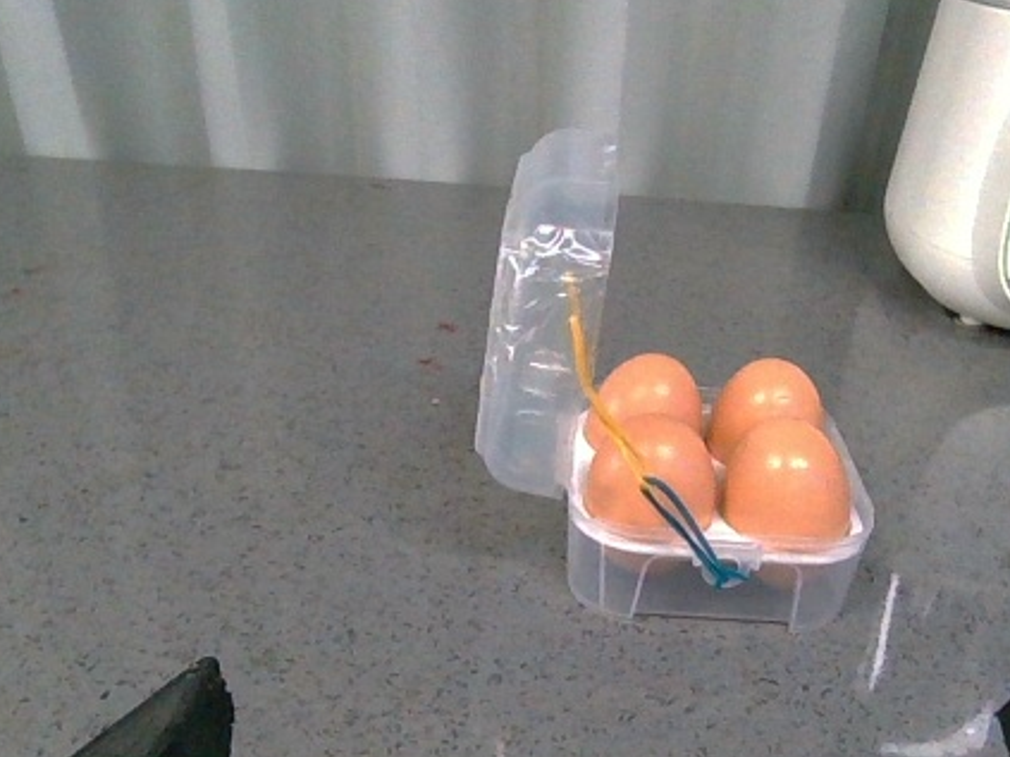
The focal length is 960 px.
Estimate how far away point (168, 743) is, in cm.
8.4
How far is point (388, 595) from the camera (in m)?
0.322
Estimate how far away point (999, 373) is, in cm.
50.3
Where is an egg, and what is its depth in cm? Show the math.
Location: (770, 385)
Opposite edges: (713, 422), (812, 382)
Size in the image = √((812 - 713)² + (422 - 382)²) = 107 px
Real size ≈ 3.8 cm
Depth = focal length · real size / size in the image = 960 · 3.8 / 107 = 34.1 cm
